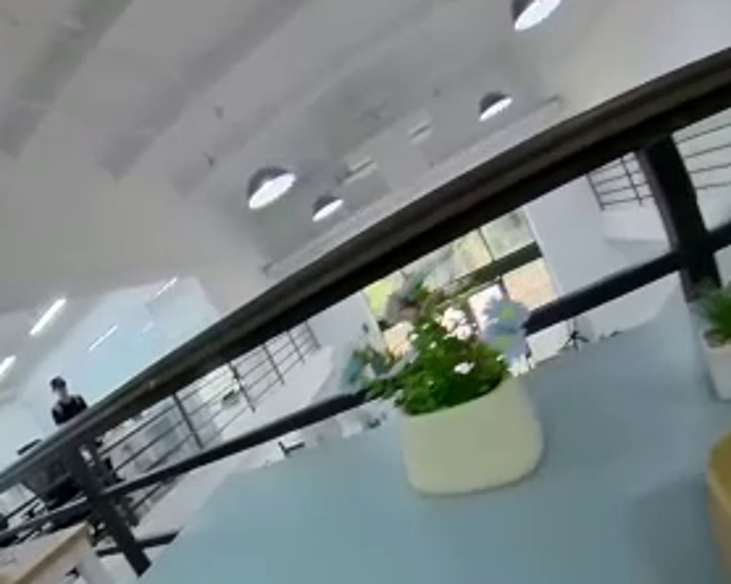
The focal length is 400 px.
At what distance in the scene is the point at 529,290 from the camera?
268.59 inches

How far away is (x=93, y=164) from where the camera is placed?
149.39 inches

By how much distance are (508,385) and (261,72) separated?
4895 mm

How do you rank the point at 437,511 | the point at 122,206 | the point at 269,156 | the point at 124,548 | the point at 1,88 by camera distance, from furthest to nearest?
the point at 269,156, the point at 122,206, the point at 1,88, the point at 124,548, the point at 437,511

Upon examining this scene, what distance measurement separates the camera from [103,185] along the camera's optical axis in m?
3.894

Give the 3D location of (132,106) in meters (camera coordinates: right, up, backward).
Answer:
(-2.073, 2.013, -3.590)

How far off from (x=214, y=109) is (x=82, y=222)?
2031 millimetres

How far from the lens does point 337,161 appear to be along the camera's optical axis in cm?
618.9

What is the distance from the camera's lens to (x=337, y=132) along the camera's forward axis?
5901 mm

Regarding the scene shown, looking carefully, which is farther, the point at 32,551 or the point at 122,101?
the point at 122,101

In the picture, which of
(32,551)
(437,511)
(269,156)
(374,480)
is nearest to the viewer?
(437,511)

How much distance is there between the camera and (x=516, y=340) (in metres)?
0.317

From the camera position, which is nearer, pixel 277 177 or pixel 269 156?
pixel 277 177

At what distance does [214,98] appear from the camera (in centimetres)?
431.0

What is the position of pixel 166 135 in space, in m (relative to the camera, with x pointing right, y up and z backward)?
(-2.059, 1.920, -4.290)

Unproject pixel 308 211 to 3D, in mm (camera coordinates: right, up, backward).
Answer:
(-837, 1278, -6629)

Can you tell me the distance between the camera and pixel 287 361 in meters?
6.532

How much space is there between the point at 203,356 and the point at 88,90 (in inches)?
144.66

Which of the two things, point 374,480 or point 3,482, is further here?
point 3,482

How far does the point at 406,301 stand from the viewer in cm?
38.2

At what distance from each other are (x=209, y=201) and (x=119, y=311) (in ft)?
7.112

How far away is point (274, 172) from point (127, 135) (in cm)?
165.4

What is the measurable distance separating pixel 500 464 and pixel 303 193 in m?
6.383
